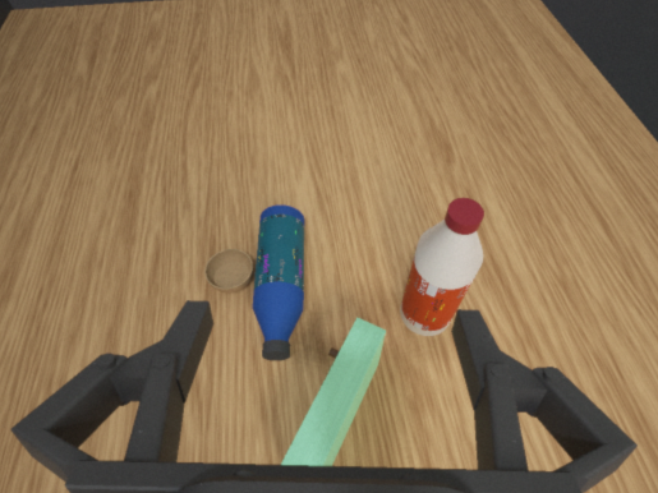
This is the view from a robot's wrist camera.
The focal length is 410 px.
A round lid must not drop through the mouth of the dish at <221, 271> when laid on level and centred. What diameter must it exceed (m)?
0.055
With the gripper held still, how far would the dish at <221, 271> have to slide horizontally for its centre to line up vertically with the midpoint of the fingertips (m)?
0.246
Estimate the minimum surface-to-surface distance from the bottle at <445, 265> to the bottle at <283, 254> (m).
0.116
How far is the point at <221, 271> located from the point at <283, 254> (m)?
0.100
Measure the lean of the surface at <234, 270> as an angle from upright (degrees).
90
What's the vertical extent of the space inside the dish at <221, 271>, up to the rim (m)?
0.019
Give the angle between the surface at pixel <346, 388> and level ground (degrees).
0
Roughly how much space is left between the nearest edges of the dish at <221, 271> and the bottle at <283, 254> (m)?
0.006
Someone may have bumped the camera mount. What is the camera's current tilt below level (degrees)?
55
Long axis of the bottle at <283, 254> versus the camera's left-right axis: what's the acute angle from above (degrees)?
89
